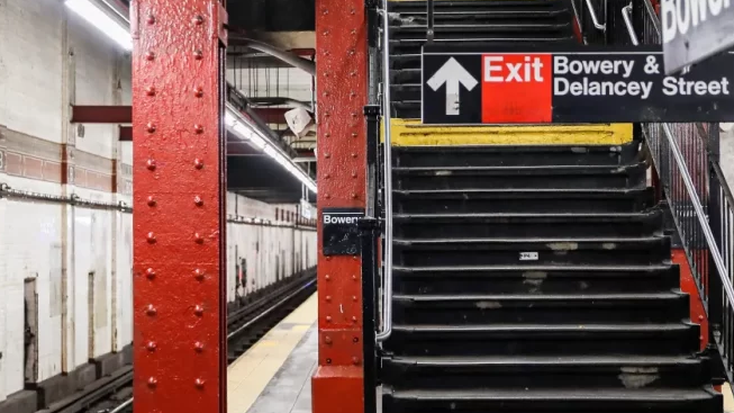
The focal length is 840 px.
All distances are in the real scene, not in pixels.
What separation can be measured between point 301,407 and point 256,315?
1632 cm

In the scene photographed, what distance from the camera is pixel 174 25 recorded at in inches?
145

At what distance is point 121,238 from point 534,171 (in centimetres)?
995

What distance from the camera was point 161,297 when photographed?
3.71 meters

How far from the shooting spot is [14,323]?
1058 centimetres

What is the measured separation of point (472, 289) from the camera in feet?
20.3

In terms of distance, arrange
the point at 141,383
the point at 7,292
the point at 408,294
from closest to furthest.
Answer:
the point at 141,383
the point at 408,294
the point at 7,292

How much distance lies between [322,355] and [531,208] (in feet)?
6.77

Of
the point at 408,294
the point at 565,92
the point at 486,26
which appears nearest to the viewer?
the point at 565,92

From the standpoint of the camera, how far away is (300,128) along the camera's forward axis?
14.1 metres

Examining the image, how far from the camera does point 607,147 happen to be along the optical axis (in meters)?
7.16

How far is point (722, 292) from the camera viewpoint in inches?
221

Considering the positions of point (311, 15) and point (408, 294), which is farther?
point (311, 15)

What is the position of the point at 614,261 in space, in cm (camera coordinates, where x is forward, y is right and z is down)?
(627, 184, 41)

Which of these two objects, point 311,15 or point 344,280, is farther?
point 311,15

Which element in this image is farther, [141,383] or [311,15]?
[311,15]

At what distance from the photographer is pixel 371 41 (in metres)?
7.20

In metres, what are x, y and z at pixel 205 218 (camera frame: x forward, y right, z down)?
(3.71, -0.71, 0.05)

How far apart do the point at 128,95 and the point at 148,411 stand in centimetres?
1275

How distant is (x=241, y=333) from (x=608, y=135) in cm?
1448

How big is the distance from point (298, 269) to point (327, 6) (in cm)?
4409

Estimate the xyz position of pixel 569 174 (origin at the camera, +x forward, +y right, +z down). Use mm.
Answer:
(6924, 1666, -260)

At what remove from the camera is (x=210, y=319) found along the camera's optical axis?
12.2 feet
